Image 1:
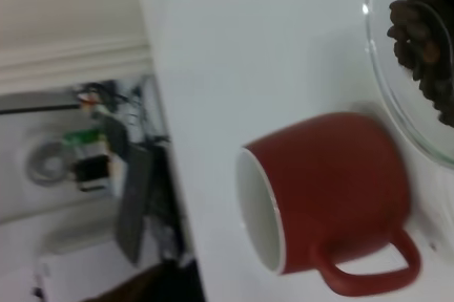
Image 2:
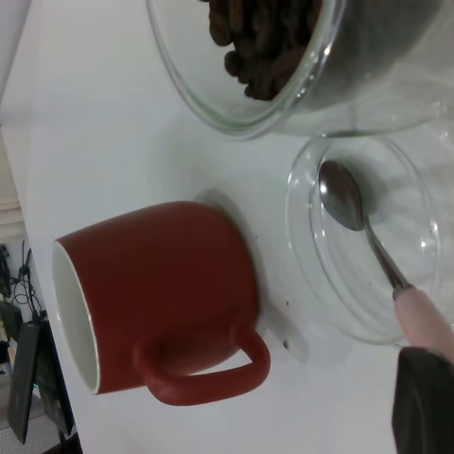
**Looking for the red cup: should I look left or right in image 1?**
right

